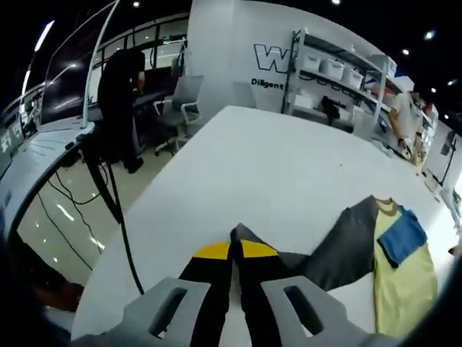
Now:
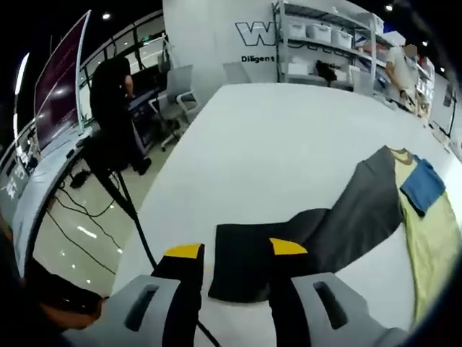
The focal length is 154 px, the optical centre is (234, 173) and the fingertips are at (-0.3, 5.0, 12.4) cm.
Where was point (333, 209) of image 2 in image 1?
[311, 255]
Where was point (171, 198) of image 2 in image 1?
[161, 210]
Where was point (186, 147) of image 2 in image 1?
[183, 159]
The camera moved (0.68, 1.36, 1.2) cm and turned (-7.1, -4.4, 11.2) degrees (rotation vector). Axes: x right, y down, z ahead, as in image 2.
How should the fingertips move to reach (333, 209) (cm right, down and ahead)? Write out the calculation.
Same point in image 1: (311, 255)
Lens distortion: too large to triangulate
Estimated depth ≈ 16.2 cm
Right of the camera ≈ 12.5 cm
Down from the camera ≈ 4.5 cm
Offset = (right, down, depth) − fingertips = (12.5, 4.5, 16.2) − (-0.3, 5.0, 12.4) = (12.8, -0.5, 3.8) cm
Between the fingers? no
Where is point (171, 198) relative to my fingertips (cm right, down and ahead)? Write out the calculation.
Same point in image 1: (161, 210)
Lens distortion: too large to triangulate
Estimated depth ≈ 22.1 cm
Right of the camera ≈ -9.8 cm
Down from the camera ≈ 3.9 cm
Offset = (right, down, depth) − fingertips = (-9.8, 3.9, 22.1) − (-0.3, 5.0, 12.4) = (-9.5, -1.1, 9.7) cm
Between the fingers? no
